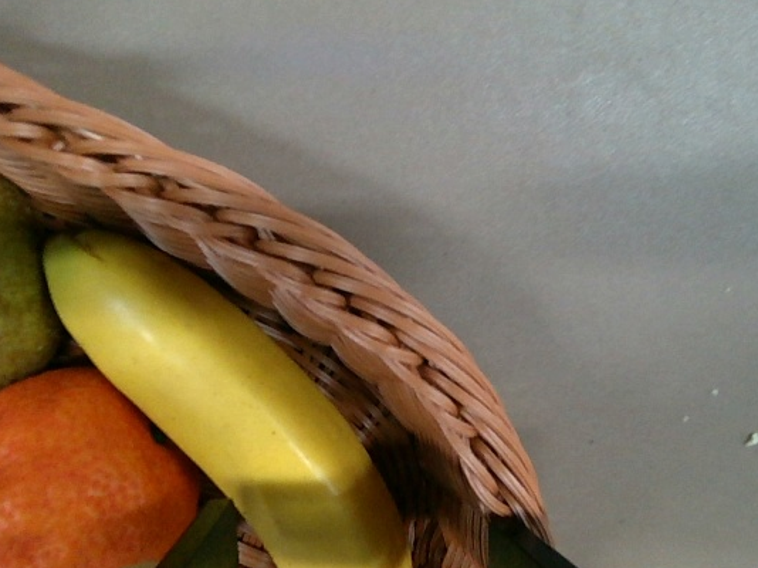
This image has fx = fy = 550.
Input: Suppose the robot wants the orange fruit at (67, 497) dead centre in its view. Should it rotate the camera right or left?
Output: left
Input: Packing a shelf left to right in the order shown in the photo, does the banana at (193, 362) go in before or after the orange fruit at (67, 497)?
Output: after
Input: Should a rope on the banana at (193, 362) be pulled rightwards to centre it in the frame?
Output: yes
